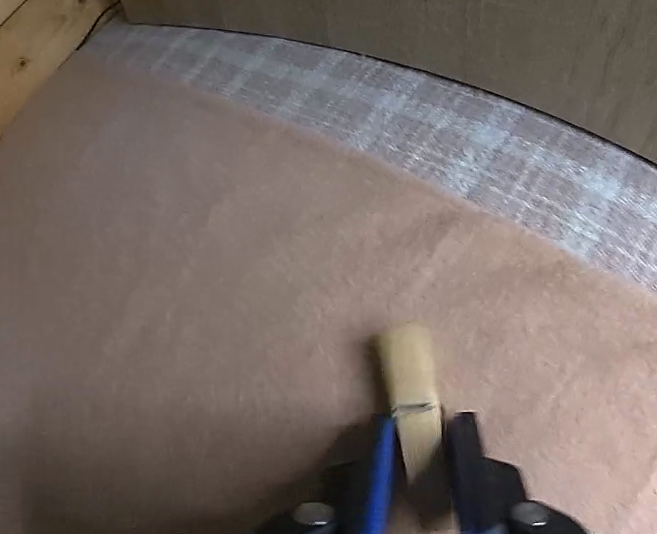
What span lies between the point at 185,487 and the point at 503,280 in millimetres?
107

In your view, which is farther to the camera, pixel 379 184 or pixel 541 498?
pixel 379 184

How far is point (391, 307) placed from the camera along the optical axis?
4.61 inches

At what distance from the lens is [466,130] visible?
13.8 cm

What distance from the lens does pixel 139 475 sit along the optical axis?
121mm

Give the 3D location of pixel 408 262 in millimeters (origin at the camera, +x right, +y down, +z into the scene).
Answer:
(22, -1, 121)

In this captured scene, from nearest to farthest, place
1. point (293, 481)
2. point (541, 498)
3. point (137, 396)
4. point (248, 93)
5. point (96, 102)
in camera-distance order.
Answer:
1. point (541, 498)
2. point (293, 481)
3. point (137, 396)
4. point (248, 93)
5. point (96, 102)

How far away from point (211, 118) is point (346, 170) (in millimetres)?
76

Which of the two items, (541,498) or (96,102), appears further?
(96,102)

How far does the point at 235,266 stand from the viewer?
0.462 ft

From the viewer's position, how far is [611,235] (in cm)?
10.6

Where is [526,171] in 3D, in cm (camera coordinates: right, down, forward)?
(5.8, -3.0, 12.4)

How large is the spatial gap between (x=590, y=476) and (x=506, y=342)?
0.130 ft

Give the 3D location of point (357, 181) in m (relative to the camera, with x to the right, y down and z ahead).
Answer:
(0.008, -0.027, 0.140)

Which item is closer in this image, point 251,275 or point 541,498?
point 541,498

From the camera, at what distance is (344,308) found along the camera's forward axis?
0.122m

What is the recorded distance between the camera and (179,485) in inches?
4.54

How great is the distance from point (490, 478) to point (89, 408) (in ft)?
0.441

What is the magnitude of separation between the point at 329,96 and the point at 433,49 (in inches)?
1.85

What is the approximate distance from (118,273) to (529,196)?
5.76 inches

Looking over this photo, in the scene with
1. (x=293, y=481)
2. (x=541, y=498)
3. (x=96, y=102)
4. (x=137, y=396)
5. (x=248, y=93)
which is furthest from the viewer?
(x=96, y=102)

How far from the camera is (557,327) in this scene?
10.0cm

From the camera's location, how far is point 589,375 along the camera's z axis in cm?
9.2
